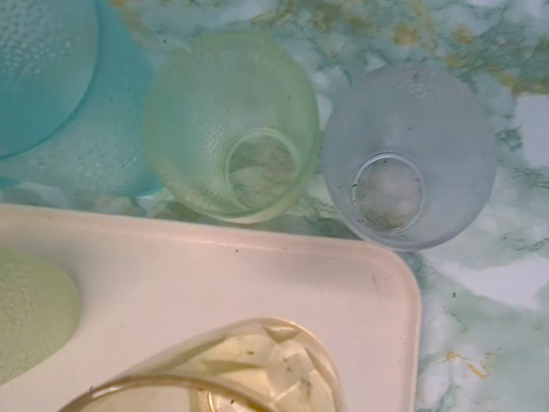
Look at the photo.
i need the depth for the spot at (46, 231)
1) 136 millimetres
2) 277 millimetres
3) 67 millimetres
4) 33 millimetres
2
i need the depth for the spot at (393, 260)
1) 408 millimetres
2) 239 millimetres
2
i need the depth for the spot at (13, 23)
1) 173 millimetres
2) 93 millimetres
1
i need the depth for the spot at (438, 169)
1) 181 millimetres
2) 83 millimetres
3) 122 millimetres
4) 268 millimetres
1
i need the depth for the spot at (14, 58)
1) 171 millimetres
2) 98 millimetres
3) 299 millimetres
1
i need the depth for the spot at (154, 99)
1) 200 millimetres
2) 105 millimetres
1
